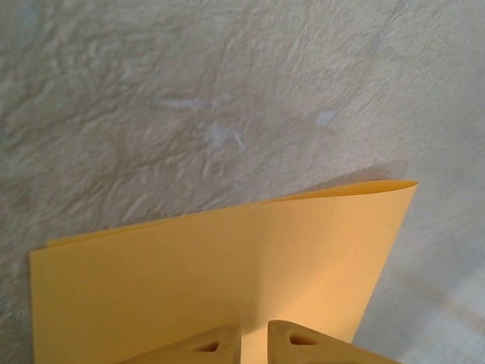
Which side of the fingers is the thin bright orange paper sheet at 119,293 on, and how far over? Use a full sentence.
Measured sideways from the fingers, the position of the thin bright orange paper sheet at 119,293 is 0.9 inches to the left.
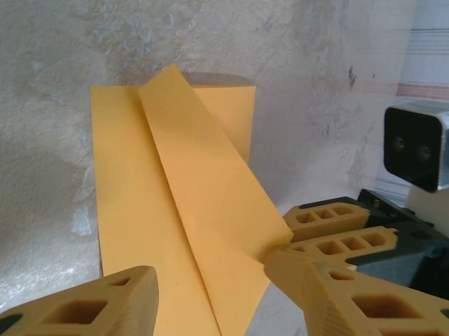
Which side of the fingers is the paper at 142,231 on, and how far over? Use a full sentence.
Measured sideways from the fingers, the position of the paper at 142,231 is 1.4 inches to the left.
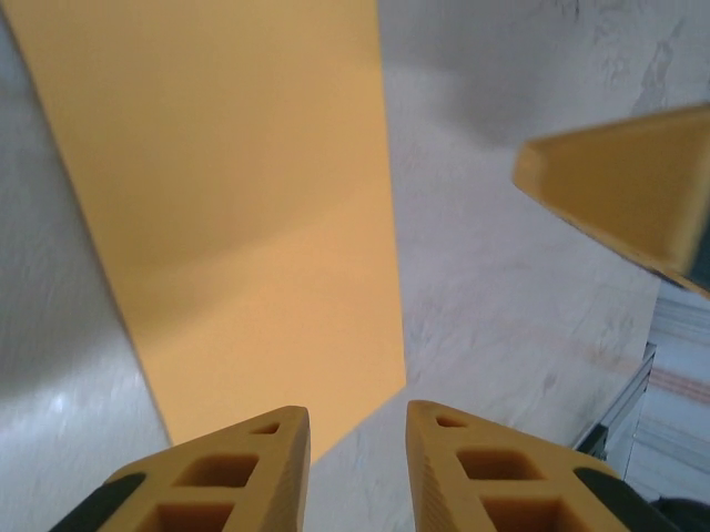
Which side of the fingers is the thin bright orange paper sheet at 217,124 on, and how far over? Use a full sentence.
Measured sideways from the fingers, the position of the thin bright orange paper sheet at 217,124 is 1.4 inches to the left.
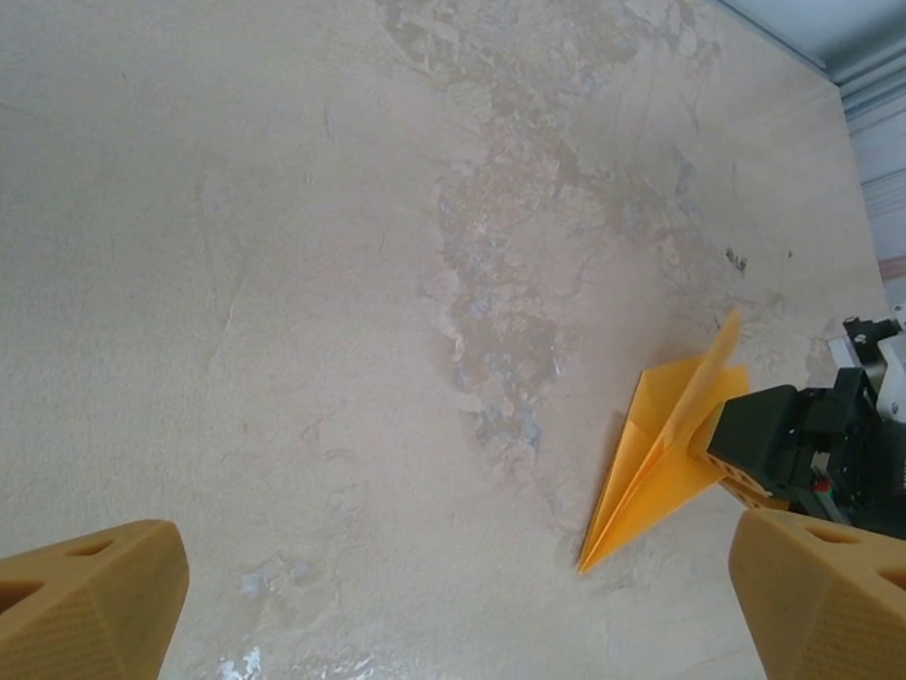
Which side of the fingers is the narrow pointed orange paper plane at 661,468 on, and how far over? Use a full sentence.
Measured sideways from the fingers, the position of the narrow pointed orange paper plane at 661,468 is 5.2 inches to the right.
